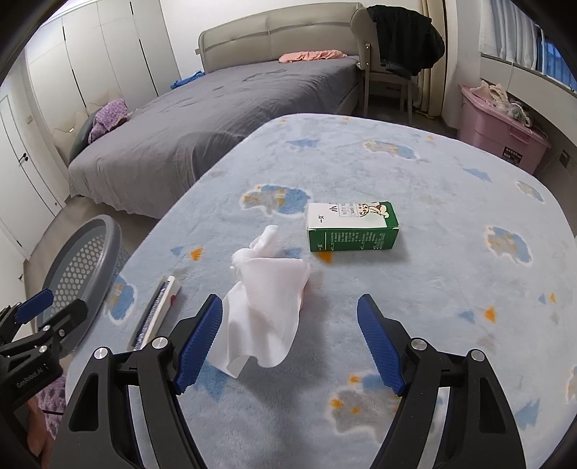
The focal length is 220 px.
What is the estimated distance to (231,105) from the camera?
1.508 ft

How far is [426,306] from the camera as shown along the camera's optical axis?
5.96 inches

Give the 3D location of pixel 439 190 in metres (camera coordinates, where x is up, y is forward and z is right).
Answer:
(0.071, 0.232, 0.191)

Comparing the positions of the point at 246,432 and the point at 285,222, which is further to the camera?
the point at 285,222

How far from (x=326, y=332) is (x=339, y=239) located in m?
0.078

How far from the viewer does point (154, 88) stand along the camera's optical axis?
6.333 ft

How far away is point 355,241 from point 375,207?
0.119 ft

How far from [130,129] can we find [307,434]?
113.9 cm

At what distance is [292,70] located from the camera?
92.7 centimetres

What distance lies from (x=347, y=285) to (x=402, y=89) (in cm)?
191.8

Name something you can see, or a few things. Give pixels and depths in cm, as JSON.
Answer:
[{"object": "blue cloud-print table", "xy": [450, 180], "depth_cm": 24.2}, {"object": "crumpled white tissue", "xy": [265, 299], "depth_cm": 13.0}, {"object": "flat toothpaste tube", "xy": [156, 310], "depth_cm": 16.5}]

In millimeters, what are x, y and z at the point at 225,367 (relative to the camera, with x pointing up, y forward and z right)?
(-86, 136, -46)

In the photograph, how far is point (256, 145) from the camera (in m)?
0.355

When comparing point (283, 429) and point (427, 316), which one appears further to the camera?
point (427, 316)

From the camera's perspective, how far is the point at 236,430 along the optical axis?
11.3 centimetres

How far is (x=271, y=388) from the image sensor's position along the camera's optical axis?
13.3 cm

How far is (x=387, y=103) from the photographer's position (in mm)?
1496

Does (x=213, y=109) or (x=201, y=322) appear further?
(x=213, y=109)
